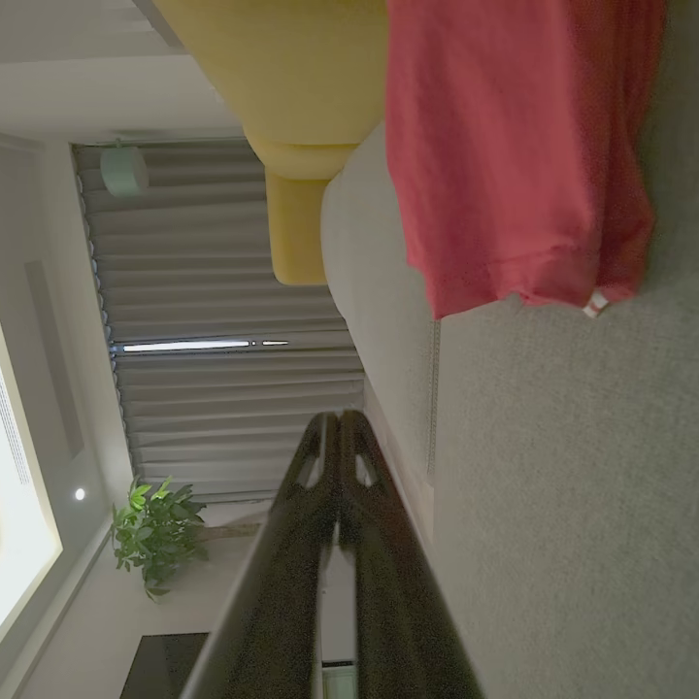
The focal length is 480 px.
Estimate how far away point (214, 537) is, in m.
3.596
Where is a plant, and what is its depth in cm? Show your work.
Location: (158, 522)
Edges: (119, 567), (196, 501)
Apparent size = √((196 - 119)² + (567 - 501)²) = 101 px
Real size ≈ 70.1 cm
Distance = focal length × real size / apparent size = 480 × 70.1 / 101 = 333.1 cm
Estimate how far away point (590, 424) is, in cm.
18.1
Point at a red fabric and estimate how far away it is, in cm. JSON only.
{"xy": [520, 74], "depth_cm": 15.4}
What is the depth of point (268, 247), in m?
3.558
